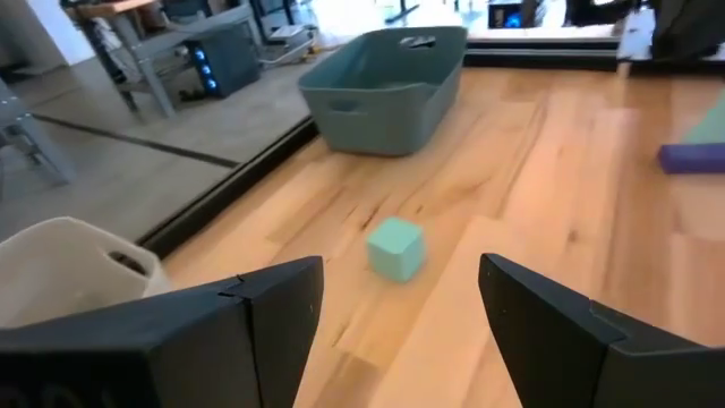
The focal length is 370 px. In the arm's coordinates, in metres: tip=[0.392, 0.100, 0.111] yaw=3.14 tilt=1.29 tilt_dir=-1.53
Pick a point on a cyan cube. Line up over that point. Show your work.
Cyan cube: pixel (395, 248)
Spot straight below the gripper: below the picture
Gap right in the picture: about -0.003 m
Gap up in the picture: about 0.104 m
Picture right, in the arm's axes = (cos(yaw), sin(yaw)) = (cos(3.14), sin(3.14)) = (-1.000, 0.002)
Picture up, in the arm's axes = (-sin(yaw), cos(yaw)) = (-0.002, -1.000)
Move = gap right * picture right + gap up * picture up = -0.003 * (-1.000, 0.002) + 0.104 * (-0.002, -1.000) = (0.003, -0.104) m
New position = tip + move = (0.392, 0.100) + (0.003, -0.104) = (0.395, -0.004) m
Distance to move = sqrt(0.003^2 + (-0.104)^2) = 0.104 m
Lined up already (within 0.02 m)? 0.104 >= 0.02, so no
